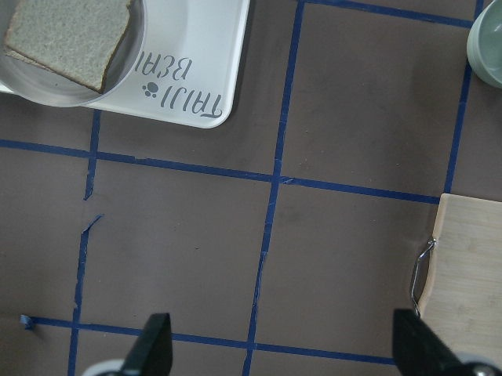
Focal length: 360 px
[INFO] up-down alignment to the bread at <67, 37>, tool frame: 8.0 inches up
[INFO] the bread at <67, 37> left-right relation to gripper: left
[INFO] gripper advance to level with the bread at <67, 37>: 11.4 inches
